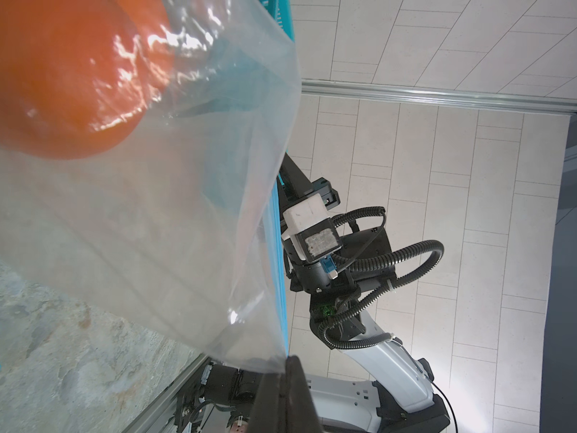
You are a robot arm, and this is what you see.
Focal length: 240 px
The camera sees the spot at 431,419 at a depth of 13 in.
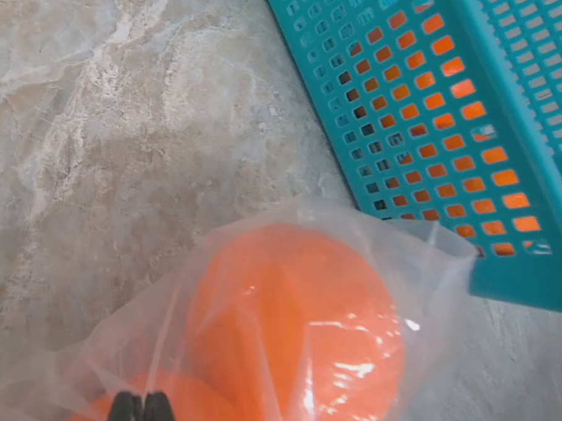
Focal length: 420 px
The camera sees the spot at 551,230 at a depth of 9 in.
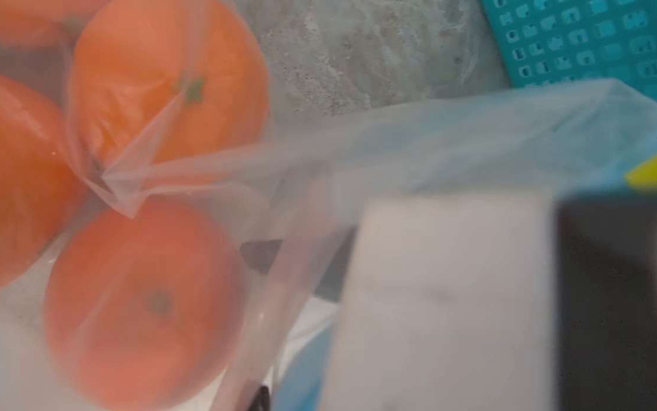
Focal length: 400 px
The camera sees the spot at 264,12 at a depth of 8 in.
